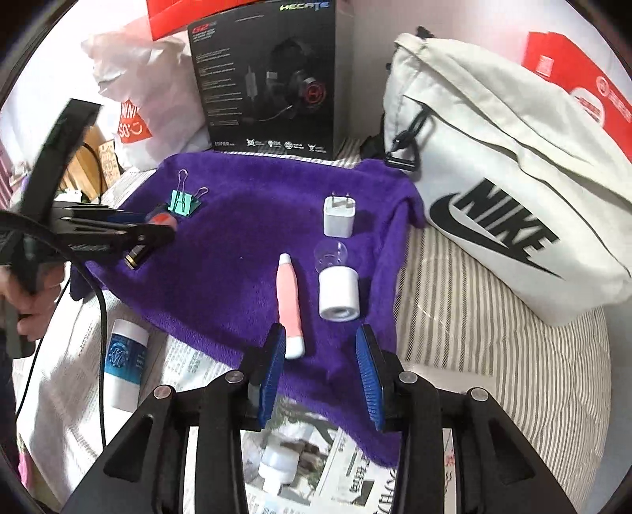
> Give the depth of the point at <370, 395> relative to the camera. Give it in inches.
3.2
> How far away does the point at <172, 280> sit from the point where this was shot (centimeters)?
20.2
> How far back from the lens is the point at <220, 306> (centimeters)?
18.8
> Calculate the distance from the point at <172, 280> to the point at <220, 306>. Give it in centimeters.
6.3
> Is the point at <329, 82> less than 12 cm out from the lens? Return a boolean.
false
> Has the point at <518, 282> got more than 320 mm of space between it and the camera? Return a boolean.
false
